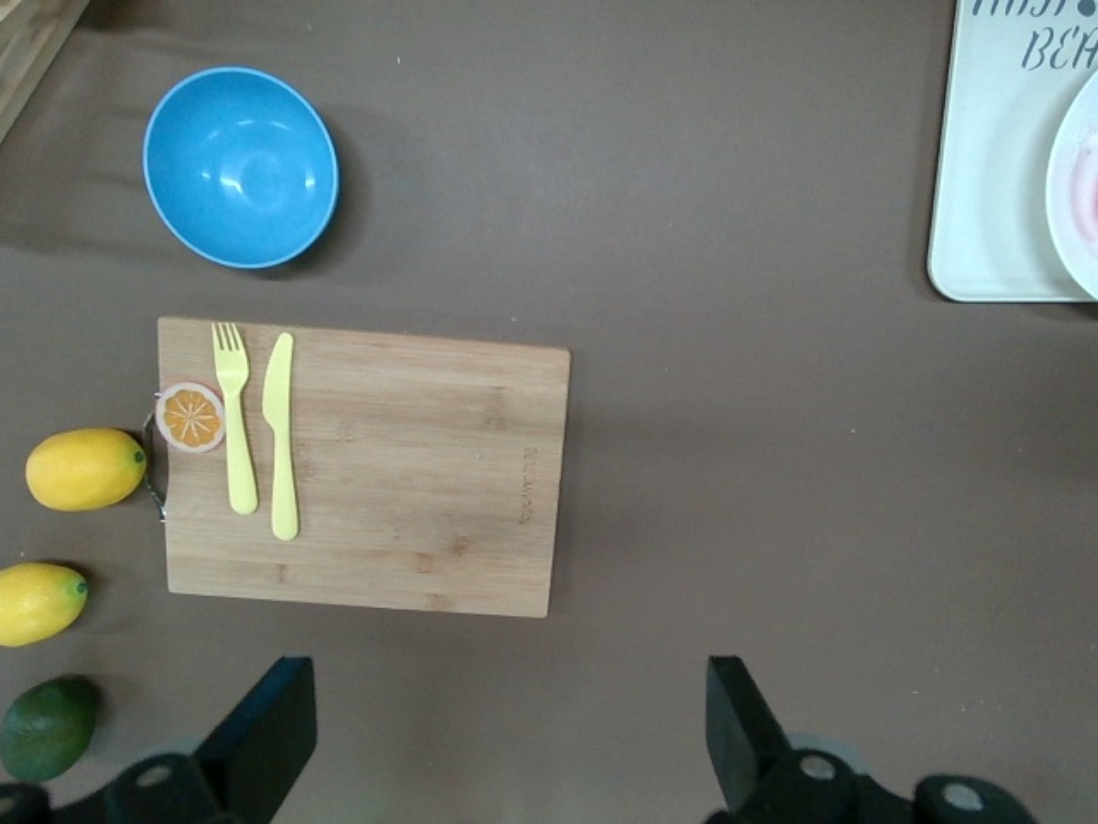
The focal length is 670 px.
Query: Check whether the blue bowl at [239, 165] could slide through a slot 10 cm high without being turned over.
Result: yes
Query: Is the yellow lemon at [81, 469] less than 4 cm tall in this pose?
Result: no
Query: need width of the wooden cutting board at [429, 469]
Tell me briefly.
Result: Looks like 32.4 cm.
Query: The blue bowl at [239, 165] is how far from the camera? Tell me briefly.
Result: 50.1 cm, roughly.
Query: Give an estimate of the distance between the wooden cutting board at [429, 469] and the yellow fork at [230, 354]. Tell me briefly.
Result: approx 18.2 cm
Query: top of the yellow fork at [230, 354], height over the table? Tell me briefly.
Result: It reaches 2.1 cm.
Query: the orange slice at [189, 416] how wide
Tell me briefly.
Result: It's about 5.5 cm across.
